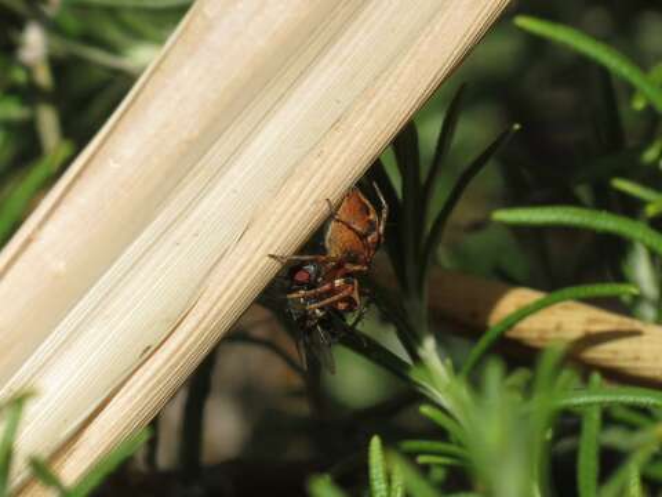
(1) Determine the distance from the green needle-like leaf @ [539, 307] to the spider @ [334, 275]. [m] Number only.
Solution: 0.019
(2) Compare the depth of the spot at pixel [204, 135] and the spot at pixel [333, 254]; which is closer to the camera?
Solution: spot at pixel [204, 135]
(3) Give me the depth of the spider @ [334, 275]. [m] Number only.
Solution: 0.150
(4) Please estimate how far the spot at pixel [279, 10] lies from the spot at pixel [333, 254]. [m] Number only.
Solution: 0.030
